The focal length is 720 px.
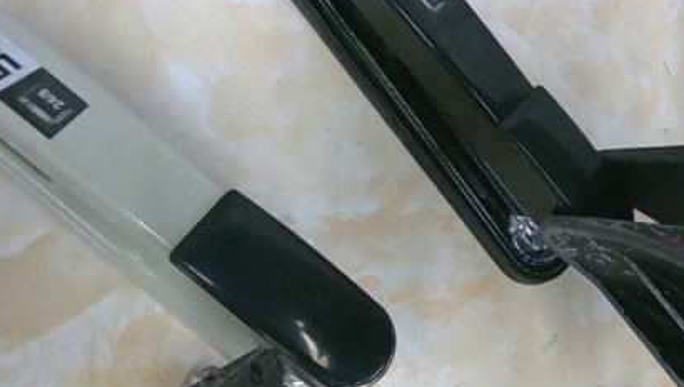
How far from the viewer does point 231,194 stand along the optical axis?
19.9cm

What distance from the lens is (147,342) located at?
236 millimetres

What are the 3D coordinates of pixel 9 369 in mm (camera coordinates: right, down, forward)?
(-93, 51, 223)

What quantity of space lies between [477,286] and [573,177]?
62 mm

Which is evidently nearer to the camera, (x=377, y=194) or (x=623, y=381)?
(x=377, y=194)

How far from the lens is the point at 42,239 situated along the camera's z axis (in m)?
0.231

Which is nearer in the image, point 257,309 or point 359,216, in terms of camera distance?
point 257,309

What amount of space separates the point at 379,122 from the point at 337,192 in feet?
0.103

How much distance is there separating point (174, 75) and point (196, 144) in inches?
0.88

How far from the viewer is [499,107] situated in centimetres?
24.3

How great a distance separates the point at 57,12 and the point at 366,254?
0.394 ft

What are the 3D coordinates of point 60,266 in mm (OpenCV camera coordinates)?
(-81, 22, 231)

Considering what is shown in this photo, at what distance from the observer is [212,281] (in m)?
0.191

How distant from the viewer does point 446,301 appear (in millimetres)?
273

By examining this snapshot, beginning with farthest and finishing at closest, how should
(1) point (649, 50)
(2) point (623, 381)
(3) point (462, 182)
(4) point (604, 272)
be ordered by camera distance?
(1) point (649, 50) > (2) point (623, 381) > (3) point (462, 182) > (4) point (604, 272)

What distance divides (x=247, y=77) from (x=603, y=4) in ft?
0.543

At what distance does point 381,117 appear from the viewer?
0.896 feet

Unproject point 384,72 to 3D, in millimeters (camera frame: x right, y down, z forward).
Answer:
(16, -42, 261)

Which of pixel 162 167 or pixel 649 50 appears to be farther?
pixel 649 50

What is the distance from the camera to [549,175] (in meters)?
0.239

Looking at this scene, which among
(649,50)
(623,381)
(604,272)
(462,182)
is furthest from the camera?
(649,50)

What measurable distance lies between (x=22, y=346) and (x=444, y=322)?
138 millimetres

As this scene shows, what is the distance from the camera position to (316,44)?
0.269 metres
